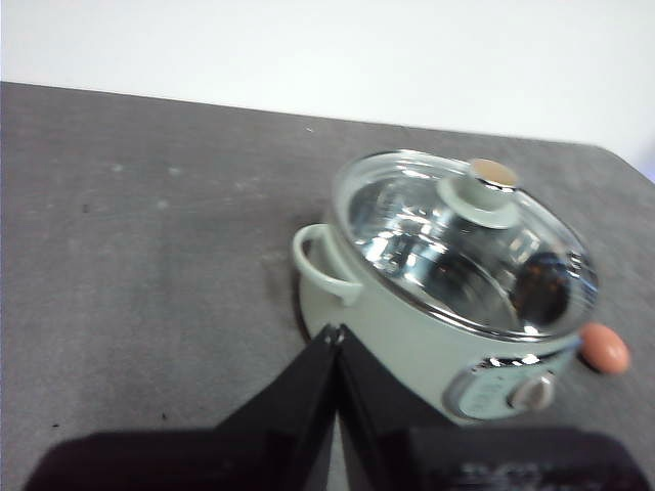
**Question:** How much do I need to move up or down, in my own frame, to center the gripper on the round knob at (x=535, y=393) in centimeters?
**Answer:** Looks like 14.9 cm down.

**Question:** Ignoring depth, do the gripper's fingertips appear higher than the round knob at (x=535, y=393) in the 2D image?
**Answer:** Yes.

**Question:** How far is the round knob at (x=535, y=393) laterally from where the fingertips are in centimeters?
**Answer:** Approximately 14.7 cm to the right.

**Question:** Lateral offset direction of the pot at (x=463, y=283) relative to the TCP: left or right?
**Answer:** Confirmed: right.

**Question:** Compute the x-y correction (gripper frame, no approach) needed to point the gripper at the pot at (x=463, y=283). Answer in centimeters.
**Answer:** Go 13.9 cm to the right and 14.3 cm down.

